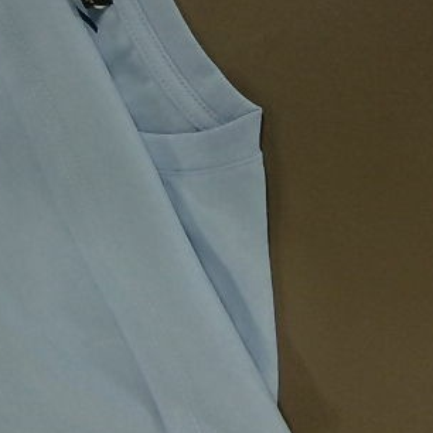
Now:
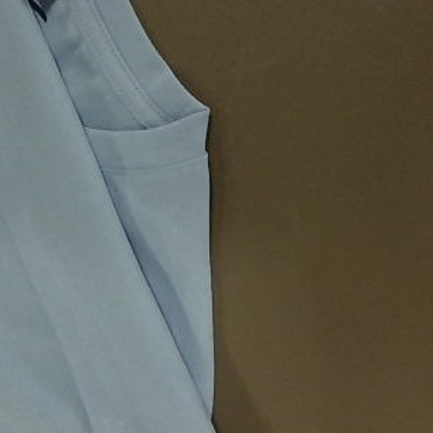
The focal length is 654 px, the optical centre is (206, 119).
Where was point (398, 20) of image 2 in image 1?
out of view
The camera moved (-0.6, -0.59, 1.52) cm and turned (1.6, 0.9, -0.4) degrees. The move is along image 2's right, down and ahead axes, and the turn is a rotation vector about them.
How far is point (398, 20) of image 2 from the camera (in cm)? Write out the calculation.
In image 1: out of view, so can't triangulate
Depth by eye ≈ 25.4 cm
